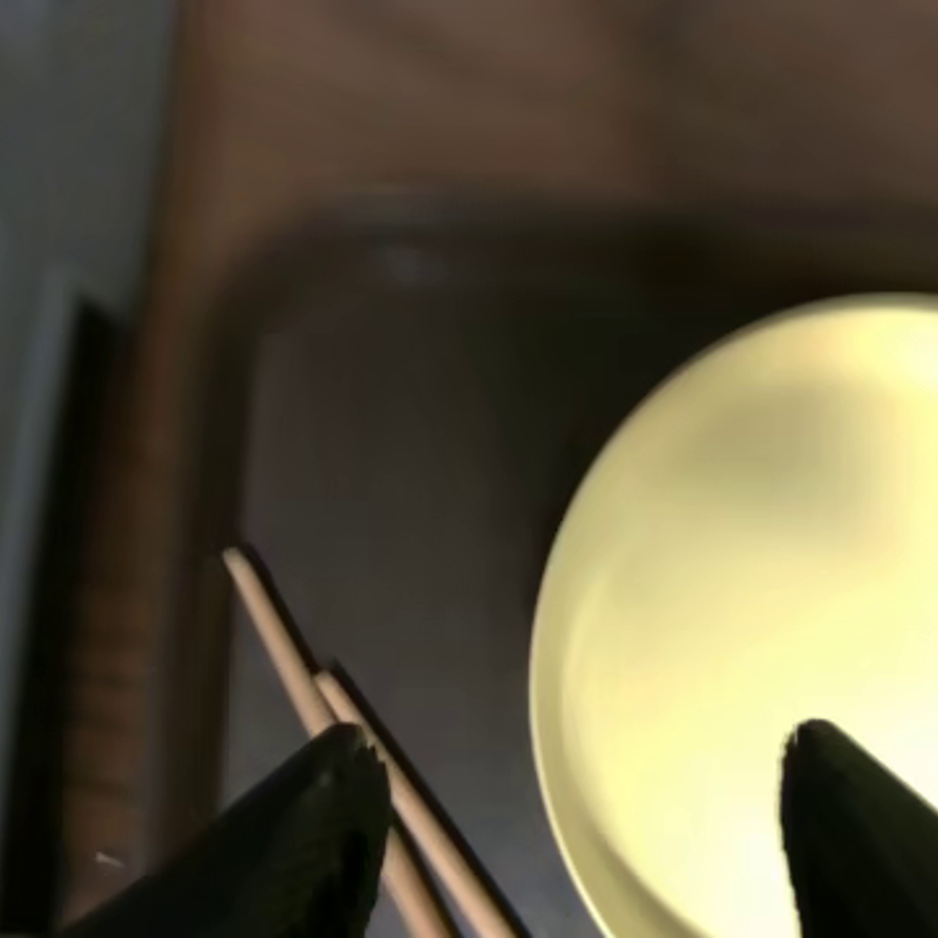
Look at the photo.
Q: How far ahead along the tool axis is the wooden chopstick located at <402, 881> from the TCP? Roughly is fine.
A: Approx. 6 cm.
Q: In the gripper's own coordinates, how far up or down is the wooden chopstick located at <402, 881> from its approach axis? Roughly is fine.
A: Down by 10 cm.
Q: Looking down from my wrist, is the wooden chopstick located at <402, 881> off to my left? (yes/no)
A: Yes.
